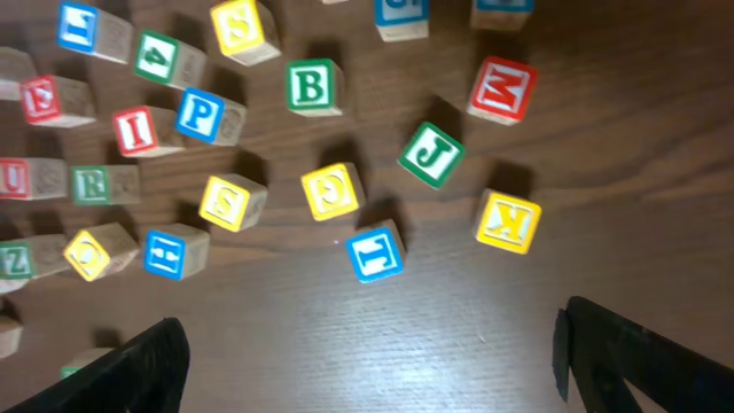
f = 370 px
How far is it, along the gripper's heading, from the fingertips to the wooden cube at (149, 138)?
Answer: 0.176 meters
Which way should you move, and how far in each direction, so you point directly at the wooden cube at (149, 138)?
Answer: Left 0.147 meters and up 0.008 meters
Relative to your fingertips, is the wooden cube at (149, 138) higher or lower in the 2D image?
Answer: Higher
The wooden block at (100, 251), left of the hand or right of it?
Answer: Left
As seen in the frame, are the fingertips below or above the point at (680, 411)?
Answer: Above
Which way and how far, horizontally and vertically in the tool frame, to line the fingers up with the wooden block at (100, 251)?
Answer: Left 0.194 meters and down 0.073 meters
